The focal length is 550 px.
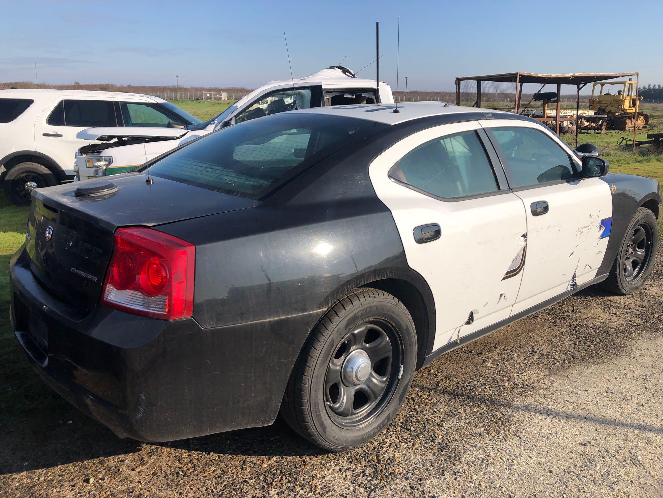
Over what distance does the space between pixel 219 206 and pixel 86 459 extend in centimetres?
132

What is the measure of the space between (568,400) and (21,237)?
19.9ft

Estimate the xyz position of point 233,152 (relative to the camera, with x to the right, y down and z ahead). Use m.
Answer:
(-0.56, -0.55, 3.12)

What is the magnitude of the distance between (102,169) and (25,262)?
10.1 ft

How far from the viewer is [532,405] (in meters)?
3.10

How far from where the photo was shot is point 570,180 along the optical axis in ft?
12.7

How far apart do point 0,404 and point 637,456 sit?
3245 millimetres

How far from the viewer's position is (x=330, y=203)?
2516 mm

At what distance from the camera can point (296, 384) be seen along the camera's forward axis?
2363 mm

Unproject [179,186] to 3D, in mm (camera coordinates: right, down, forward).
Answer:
(-767, -318, 2764)

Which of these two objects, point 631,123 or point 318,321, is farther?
point 631,123

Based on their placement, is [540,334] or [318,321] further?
[540,334]

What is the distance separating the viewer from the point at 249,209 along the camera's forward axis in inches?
93.5

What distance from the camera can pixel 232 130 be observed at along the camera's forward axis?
3.51 m

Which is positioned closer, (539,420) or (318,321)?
(318,321)

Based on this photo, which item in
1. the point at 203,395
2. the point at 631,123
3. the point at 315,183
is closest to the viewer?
the point at 203,395

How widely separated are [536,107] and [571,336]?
20079mm

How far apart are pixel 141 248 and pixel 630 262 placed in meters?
4.38

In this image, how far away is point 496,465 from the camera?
8.42 ft

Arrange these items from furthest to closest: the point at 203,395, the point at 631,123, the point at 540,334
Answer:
the point at 631,123, the point at 540,334, the point at 203,395

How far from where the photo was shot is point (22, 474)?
238 centimetres

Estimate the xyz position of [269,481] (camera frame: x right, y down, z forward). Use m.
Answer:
(-0.27, 1.03, 2.41)

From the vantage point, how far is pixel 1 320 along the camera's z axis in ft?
12.5
